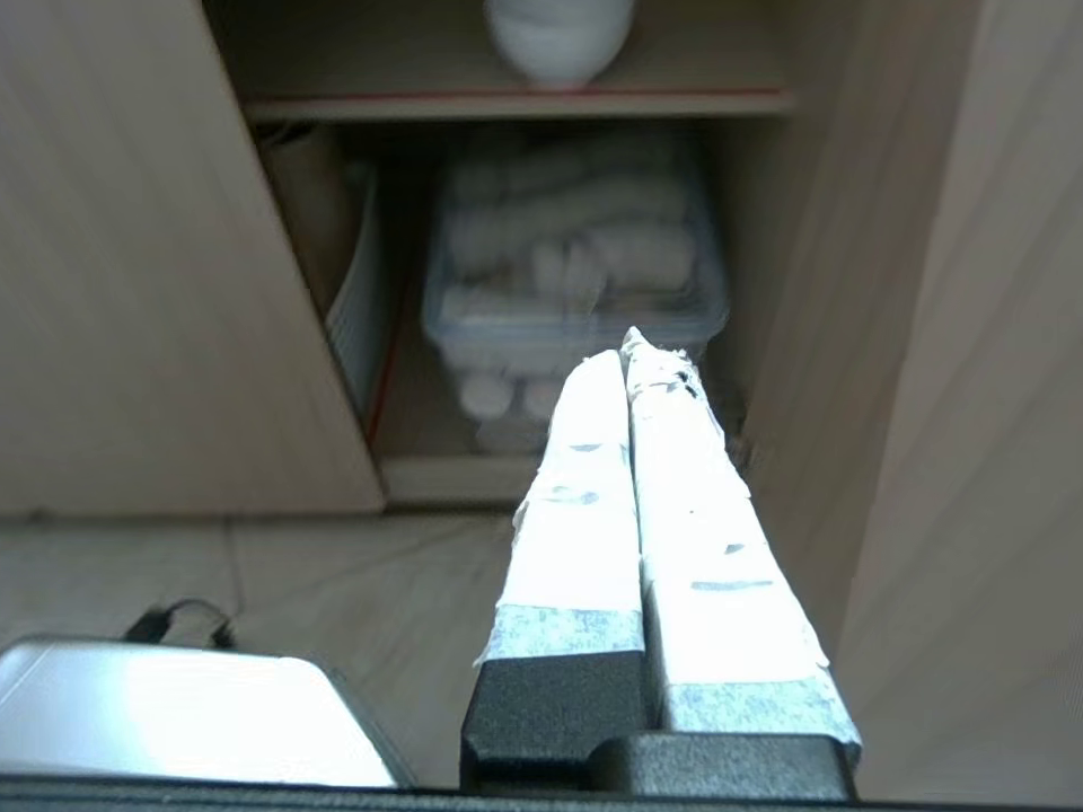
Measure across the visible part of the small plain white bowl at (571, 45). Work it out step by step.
True span: about 9.8 cm
Edges: (495, 45), (622, 45)
Span in pixels = 622 - 495 = 127 px
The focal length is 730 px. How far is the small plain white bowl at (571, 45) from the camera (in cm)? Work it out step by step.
Depth = focal length * true span / span in pixels = 730 * 9.8 / 127 = 56.3 cm
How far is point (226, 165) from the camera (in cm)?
50.0
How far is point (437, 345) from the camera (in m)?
0.73
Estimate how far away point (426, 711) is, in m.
0.78
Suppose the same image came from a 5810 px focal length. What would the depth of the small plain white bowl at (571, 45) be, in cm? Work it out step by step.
Depth = focal length * true span / span in pixels = 5810 * 9.8 / 127 = 448.3 cm
